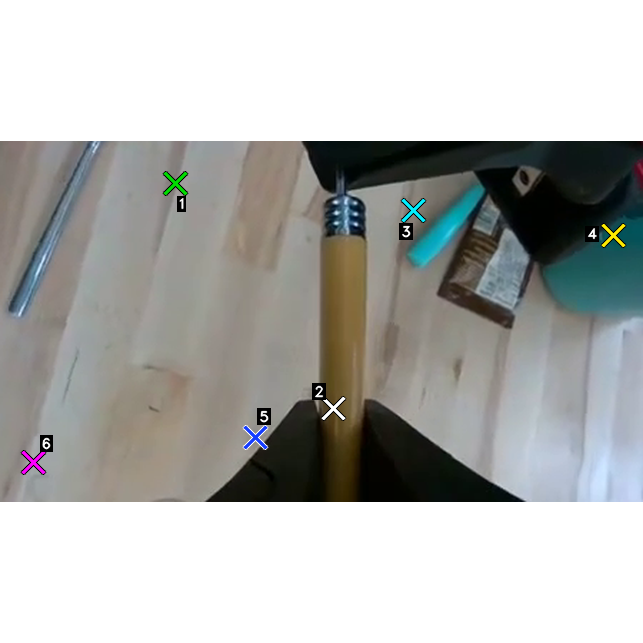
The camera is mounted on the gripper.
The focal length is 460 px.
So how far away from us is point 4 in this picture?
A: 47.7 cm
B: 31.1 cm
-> A
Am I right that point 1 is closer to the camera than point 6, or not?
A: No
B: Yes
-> A
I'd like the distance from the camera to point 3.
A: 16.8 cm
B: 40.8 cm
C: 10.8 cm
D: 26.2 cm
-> B
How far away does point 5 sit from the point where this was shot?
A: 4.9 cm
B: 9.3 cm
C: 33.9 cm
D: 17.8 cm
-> C
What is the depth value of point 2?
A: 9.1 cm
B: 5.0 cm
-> A
